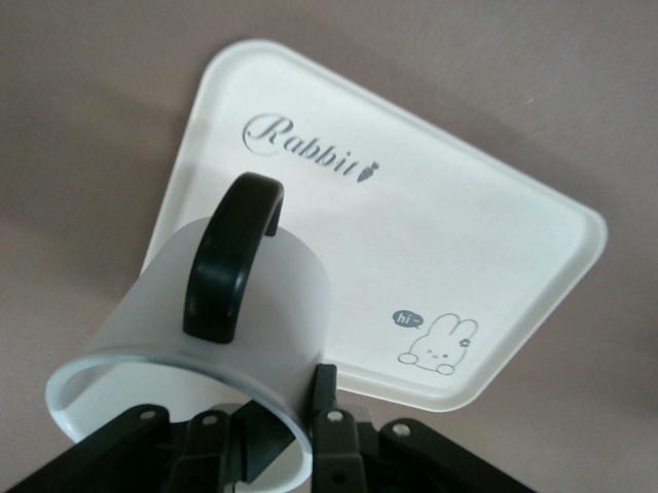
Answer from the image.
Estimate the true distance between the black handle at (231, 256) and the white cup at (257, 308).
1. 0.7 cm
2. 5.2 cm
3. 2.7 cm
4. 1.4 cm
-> 3
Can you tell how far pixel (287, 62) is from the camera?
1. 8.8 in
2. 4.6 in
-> 1
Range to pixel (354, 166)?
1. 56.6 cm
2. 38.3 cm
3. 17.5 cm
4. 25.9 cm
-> 4
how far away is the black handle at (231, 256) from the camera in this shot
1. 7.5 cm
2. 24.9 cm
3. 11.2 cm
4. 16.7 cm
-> 3
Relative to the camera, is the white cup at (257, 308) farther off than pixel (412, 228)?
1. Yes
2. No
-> 2
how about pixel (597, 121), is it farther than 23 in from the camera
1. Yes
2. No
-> 2
